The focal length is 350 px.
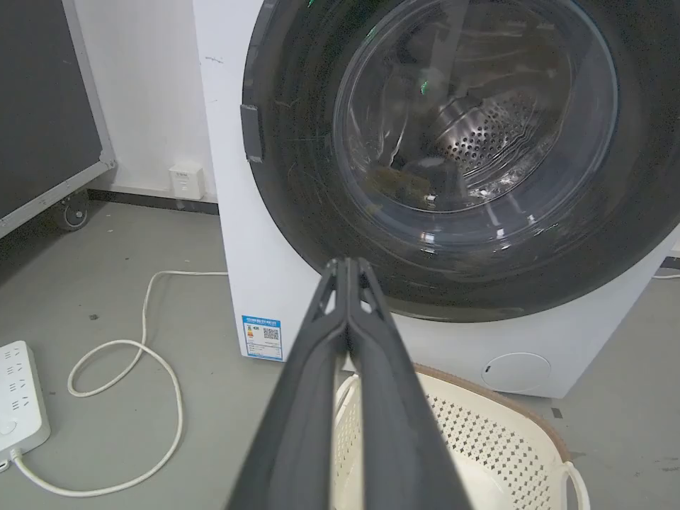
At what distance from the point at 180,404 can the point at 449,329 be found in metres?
0.48

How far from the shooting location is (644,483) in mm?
534

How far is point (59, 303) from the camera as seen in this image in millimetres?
815

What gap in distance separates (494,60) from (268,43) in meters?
0.24

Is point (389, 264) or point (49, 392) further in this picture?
point (49, 392)

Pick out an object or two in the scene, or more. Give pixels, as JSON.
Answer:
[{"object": "glass", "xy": [482, 127]}]

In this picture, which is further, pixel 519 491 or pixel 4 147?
pixel 4 147

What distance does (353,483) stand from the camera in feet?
1.67

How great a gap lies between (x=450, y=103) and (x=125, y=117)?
1.03 meters

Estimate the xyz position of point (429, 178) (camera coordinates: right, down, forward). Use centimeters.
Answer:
(11.8, -10.1, 45.5)

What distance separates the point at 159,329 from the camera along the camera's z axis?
2.497ft

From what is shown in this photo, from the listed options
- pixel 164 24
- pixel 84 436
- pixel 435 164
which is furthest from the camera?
pixel 164 24

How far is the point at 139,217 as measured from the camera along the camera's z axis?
1.14 meters

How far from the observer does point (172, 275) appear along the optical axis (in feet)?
2.99

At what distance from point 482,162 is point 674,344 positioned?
2.563 ft

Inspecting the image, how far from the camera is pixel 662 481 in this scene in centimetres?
53.5

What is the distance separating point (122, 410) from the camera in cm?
60.9

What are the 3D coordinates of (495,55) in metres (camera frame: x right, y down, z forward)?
(0.166, -0.213, 0.354)
